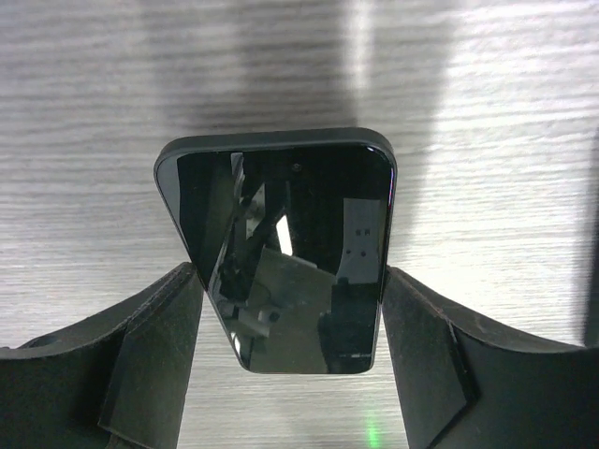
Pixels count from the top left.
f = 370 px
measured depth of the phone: 11 cm
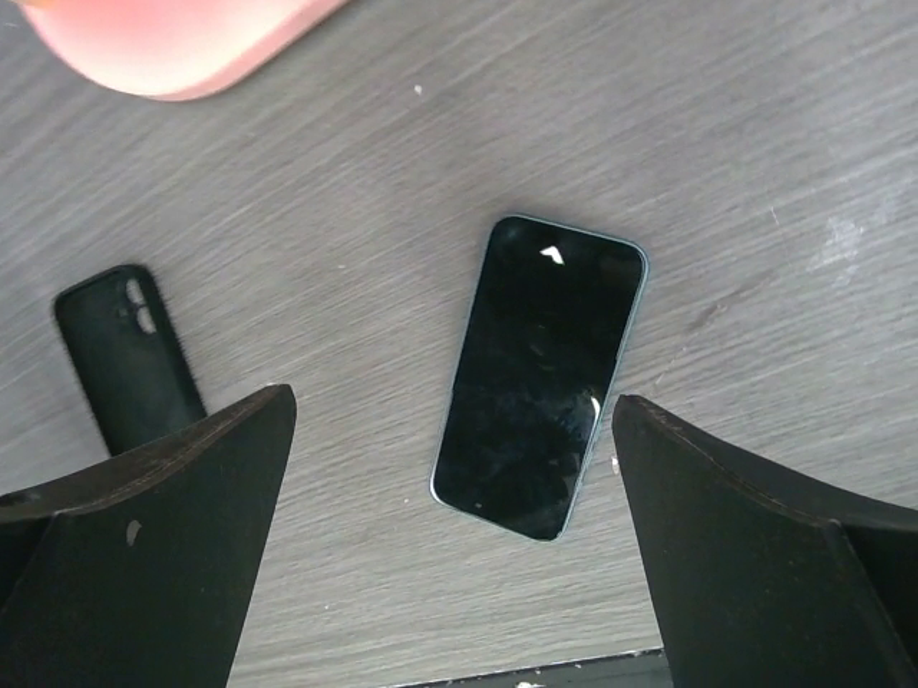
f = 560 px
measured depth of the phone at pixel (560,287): 24 cm
